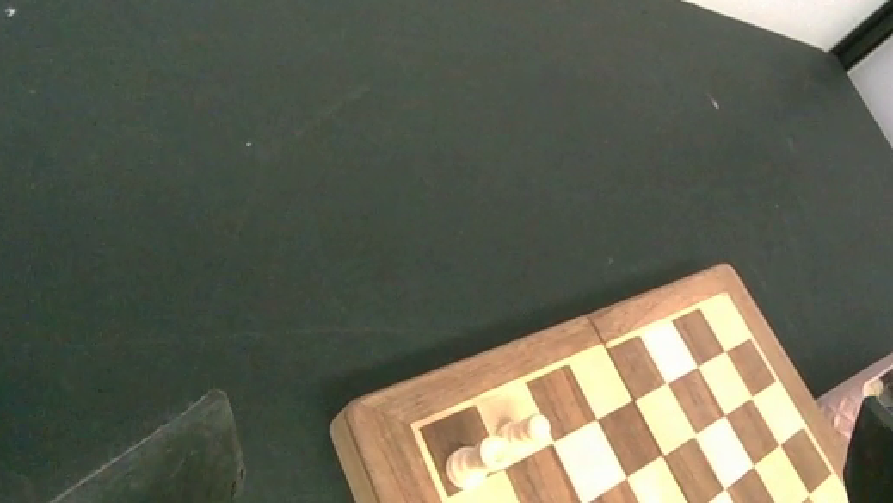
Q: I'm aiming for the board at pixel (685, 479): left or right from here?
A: Right
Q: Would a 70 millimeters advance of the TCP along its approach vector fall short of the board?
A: Yes
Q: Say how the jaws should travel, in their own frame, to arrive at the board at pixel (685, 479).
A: 71 millimeters right; 202 millimeters down; 179 millimeters forward
